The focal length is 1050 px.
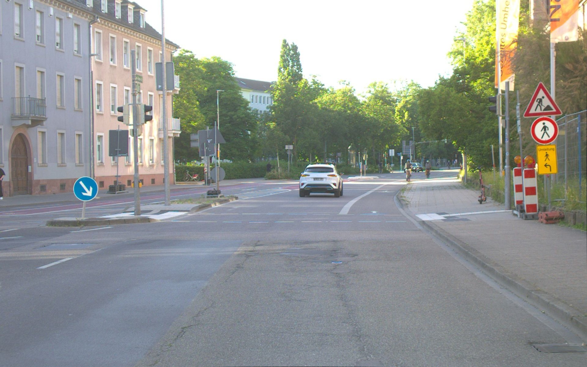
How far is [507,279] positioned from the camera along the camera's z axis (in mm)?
13583

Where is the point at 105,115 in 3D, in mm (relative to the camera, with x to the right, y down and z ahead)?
(-12153, -4171, 68330)

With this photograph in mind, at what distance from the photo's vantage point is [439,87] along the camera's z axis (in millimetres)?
52152

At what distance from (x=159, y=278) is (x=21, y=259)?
3661 millimetres

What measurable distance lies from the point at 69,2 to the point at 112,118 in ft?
33.0

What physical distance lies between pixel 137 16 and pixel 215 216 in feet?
166

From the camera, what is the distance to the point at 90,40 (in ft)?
216

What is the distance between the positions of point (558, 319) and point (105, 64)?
60.5 metres

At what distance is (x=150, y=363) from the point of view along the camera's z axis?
7.98 m

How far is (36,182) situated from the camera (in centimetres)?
5789

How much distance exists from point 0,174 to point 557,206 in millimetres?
35549

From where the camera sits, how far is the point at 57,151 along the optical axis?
60395 mm

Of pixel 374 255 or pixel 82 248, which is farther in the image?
pixel 82 248

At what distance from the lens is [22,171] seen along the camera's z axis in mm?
55750

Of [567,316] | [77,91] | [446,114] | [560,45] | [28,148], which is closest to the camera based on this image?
[567,316]

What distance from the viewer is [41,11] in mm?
58361

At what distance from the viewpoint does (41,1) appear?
58143mm

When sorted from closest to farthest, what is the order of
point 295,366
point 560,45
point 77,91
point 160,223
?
point 295,366, point 160,223, point 560,45, point 77,91

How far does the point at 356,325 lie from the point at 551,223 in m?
13.0

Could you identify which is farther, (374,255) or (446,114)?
(446,114)

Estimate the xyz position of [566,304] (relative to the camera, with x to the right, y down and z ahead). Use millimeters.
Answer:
(2842, 1275, 10815)

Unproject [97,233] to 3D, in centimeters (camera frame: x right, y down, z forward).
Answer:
(-412, 114, 2218)

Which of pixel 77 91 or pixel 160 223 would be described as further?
pixel 77 91
